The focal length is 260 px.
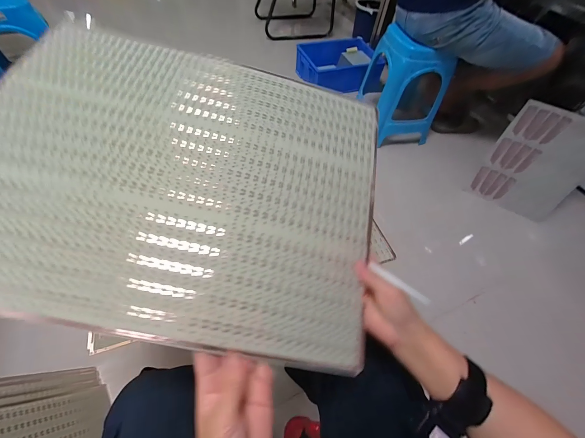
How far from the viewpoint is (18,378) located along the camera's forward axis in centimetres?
55.7

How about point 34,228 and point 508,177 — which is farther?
point 508,177

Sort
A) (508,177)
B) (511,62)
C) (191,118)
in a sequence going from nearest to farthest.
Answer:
(191,118), (511,62), (508,177)

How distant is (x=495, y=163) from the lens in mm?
1170

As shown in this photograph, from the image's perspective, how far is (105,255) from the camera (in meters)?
0.27

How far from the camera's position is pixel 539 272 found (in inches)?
43.81

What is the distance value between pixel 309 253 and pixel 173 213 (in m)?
0.17

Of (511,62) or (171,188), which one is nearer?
(171,188)

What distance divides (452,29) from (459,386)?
1145 millimetres

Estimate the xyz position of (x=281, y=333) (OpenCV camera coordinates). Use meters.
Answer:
(-0.012, 0.123, 0.277)

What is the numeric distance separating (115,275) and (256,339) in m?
0.16

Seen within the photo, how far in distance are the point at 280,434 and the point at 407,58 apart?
139.8cm

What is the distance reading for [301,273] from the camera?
1.002ft

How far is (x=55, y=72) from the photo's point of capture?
35.2 cm

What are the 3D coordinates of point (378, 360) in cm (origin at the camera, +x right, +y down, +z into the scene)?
(13.4, 22.2, 40.4)

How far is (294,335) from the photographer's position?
282 millimetres

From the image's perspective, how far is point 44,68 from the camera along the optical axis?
35.1 cm

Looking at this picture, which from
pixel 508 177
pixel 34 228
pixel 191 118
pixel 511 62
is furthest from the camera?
pixel 508 177

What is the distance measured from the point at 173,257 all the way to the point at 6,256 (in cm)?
15.0

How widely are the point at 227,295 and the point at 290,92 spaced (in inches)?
12.61

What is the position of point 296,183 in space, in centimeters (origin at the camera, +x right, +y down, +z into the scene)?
(0.5, -4.8, 34.7)

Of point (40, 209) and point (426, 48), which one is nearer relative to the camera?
point (40, 209)

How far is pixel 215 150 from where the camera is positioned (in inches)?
13.47
